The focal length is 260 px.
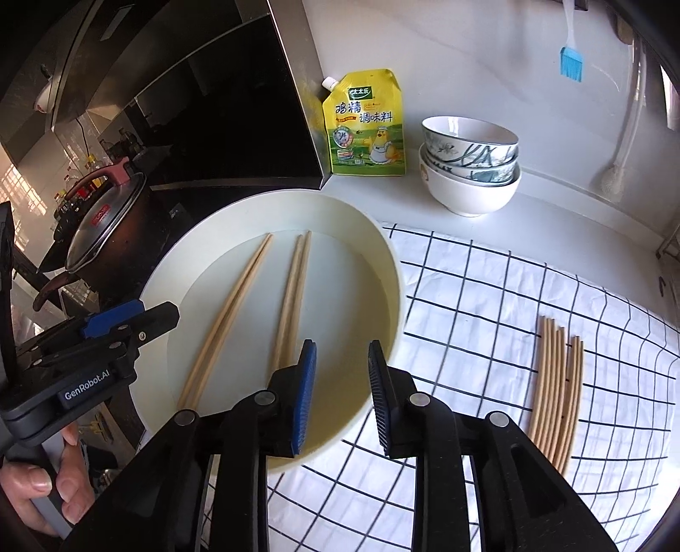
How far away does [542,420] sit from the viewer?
166mm

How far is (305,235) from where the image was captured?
307 mm

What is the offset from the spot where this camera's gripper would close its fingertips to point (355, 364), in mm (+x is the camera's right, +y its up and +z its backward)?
(11, -28, -89)

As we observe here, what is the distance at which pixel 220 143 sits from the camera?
0.400m

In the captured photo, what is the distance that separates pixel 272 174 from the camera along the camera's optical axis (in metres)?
0.433

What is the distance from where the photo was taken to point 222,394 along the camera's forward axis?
0.732 feet

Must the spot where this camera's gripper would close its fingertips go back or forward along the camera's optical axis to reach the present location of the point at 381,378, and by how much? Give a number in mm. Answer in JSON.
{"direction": "back", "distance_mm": 41}

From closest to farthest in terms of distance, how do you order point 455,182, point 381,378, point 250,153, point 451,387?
point 381,378 → point 451,387 → point 455,182 → point 250,153

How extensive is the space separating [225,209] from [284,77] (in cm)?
19.8

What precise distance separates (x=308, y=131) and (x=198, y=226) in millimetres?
205

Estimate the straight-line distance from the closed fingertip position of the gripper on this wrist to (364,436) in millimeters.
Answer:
120

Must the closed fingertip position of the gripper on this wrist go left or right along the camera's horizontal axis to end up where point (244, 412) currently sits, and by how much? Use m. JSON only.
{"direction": "left", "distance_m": 0.030}

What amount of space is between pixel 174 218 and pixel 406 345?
404 mm

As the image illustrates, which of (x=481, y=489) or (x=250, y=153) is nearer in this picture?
(x=481, y=489)

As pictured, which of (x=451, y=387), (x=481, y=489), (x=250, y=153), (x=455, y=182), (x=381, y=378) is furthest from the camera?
(x=250, y=153)

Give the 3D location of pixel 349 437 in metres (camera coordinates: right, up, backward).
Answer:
(0.008, -0.131, -0.206)

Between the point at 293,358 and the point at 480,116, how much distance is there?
0.390m

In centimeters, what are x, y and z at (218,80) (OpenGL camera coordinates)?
(-19.2, 32.7, -27.6)

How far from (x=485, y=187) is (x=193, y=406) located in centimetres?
38.2

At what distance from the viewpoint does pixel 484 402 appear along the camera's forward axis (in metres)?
0.196

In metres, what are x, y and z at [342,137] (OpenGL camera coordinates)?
(0.001, 0.241, -0.365)

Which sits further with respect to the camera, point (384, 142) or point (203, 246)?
point (384, 142)

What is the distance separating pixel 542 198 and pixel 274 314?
16.91 inches

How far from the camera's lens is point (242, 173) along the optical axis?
45.8 centimetres

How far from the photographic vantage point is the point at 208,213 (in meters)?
0.456

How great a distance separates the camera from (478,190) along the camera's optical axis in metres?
0.242

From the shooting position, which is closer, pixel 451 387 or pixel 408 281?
pixel 451 387
